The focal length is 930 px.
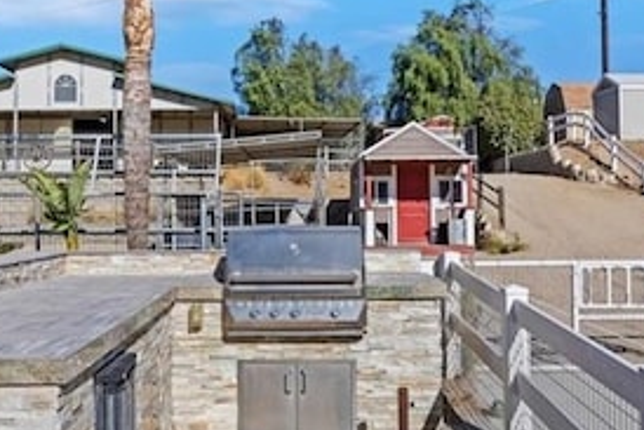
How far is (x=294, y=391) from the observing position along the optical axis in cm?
732

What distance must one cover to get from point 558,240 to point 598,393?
15.4 metres

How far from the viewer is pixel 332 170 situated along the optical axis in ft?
100

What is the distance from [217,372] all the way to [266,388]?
1.31ft

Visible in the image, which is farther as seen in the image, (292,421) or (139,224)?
(139,224)

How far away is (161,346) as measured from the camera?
262 inches

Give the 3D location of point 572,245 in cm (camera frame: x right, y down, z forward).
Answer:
(509, 61, 1919)

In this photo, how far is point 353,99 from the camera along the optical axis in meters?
54.1

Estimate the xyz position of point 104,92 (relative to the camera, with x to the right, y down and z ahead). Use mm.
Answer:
(-6900, -3882, 29256)

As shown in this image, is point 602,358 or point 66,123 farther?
point 66,123

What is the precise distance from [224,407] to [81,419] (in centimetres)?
323

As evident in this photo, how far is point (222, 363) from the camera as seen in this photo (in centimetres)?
725

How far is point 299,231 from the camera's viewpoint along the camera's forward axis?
739 cm

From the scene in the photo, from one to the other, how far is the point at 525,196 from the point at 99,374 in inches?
799

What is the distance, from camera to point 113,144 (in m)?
19.0

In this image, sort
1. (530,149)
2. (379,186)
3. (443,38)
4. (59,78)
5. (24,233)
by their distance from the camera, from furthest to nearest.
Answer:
(443,38), (530,149), (59,78), (379,186), (24,233)

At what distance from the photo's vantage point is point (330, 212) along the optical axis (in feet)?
84.4

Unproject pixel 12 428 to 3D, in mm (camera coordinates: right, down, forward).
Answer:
(-1223, 842, 3724)

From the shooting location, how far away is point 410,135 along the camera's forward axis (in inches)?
832

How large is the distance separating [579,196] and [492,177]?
4081mm

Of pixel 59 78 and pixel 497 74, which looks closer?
pixel 59 78

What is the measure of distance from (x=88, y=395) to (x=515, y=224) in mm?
18066

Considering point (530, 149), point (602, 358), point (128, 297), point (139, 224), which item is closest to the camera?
point (602, 358)
